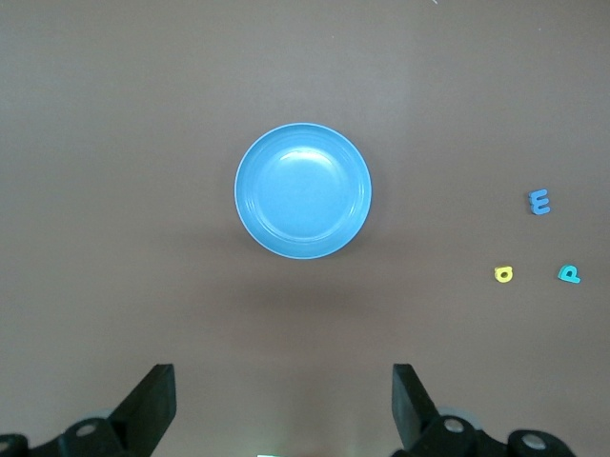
Does the spot at (x=141, y=346) appear closer to the camera than the spot at (x=358, y=68) in this picture? (yes/no)
Answer: No
Measure the straight-line distance from the spot at (x=347, y=242) to the spot at (x=141, y=346).
Answer: 0.387 metres
Quick one: depth of the spot at (x=177, y=187)?
Answer: 0.559 metres
What's the distance from my viewpoint to the spot at (x=347, y=242)?
Answer: 0.543 metres
